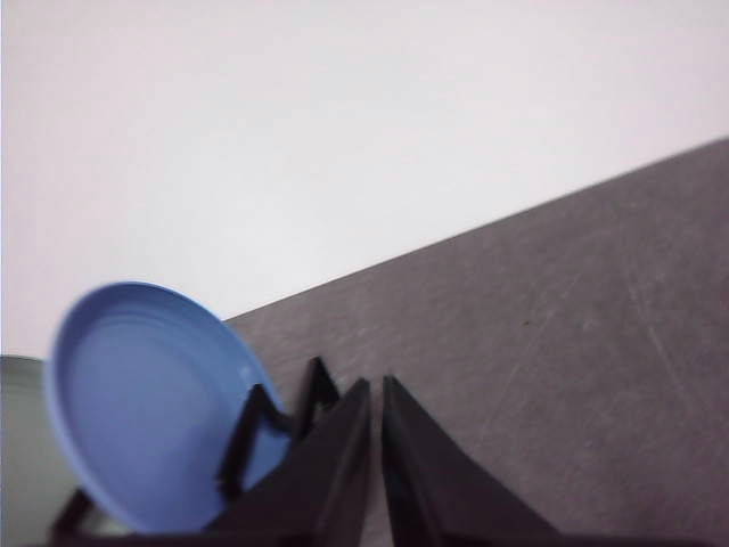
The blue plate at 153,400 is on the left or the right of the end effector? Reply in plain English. Compared with the jaws, the blue plate at 153,400 is off to the left.
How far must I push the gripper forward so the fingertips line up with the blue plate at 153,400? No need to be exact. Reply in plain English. Measured along the approach axis, the fingertips are short of the blue plate at 153,400 by 20 centimetres.
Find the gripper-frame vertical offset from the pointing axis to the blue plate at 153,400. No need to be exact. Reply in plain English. The up/down move of the end effector in its own frame that lines it up with the blue plate at 153,400 is 14 centimetres down.
